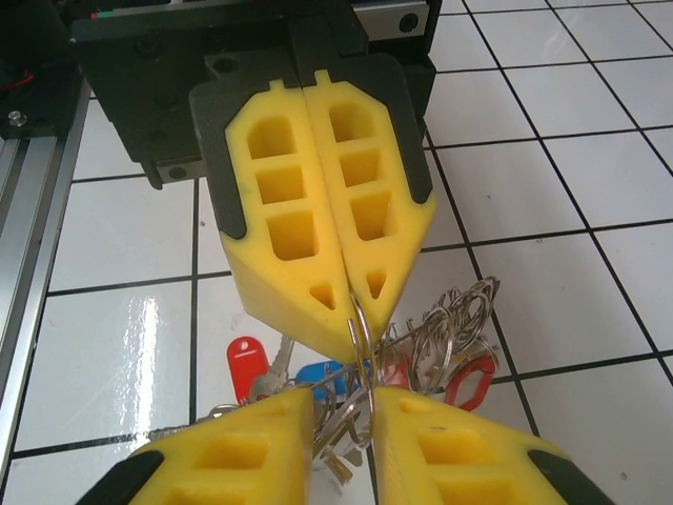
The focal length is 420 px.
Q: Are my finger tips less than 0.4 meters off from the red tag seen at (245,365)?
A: Yes.
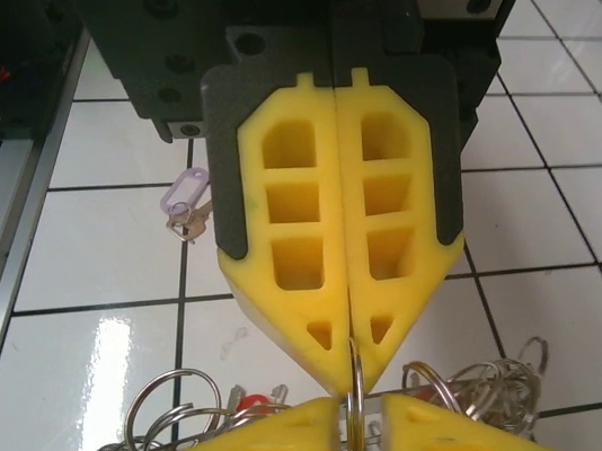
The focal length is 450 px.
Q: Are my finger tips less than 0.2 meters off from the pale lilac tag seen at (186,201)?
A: No.
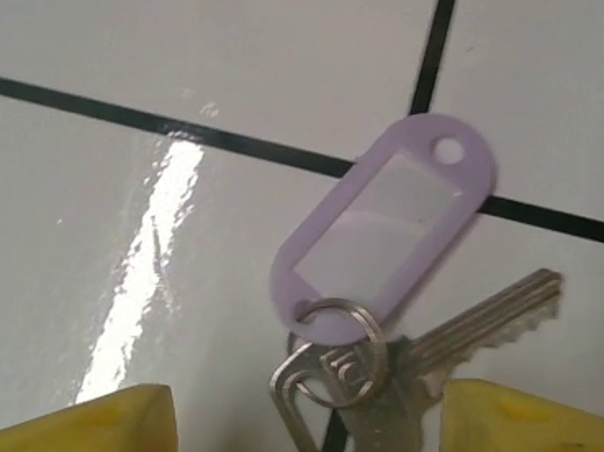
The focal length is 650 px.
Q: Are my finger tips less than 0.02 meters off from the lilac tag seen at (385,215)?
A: No.
